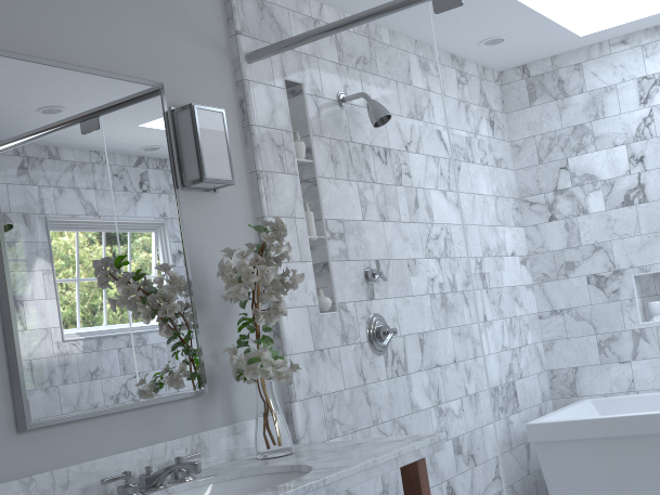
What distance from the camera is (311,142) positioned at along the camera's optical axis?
7.04m

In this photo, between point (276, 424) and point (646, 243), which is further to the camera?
point (646, 243)

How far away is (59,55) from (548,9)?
5.45m

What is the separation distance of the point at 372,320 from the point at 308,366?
20.6 inches

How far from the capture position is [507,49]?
776cm

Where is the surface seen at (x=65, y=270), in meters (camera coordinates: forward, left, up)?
(2.57, 0.70, -0.06)

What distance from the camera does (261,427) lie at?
9.56 ft

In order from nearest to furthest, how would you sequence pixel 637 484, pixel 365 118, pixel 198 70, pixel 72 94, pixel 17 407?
pixel 17 407 → pixel 72 94 → pixel 198 70 → pixel 637 484 → pixel 365 118

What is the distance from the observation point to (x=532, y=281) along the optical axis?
23.5 feet

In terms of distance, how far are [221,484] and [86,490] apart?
0.39 meters

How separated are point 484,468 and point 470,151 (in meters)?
2.54

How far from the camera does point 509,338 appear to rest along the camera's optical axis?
6.69 meters

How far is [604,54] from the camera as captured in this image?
758 centimetres

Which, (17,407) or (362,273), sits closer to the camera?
(17,407)

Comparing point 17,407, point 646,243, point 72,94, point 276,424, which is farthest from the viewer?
point 646,243

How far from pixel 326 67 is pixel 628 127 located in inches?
91.0

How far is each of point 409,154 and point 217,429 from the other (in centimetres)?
444

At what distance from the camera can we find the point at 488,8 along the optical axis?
7.36 meters

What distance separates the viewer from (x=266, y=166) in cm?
696

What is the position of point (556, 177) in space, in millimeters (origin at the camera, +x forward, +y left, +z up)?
(7365, -1735, 538)

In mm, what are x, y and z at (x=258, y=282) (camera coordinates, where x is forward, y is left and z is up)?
(2845, 211, -103)

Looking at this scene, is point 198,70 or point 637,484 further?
point 637,484

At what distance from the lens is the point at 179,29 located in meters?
3.20
